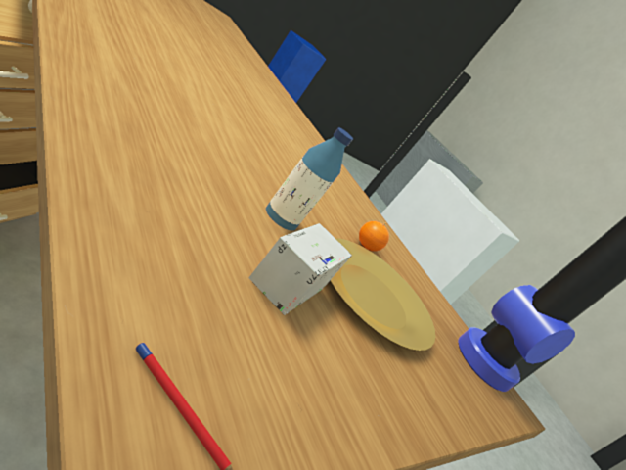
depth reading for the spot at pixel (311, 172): 0.711 metres
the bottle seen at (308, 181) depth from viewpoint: 0.717 metres
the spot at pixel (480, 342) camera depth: 0.826 metres
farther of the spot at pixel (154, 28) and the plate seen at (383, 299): the spot at pixel (154, 28)
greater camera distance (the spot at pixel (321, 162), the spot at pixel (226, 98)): the spot at pixel (226, 98)
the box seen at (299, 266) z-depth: 0.550 metres
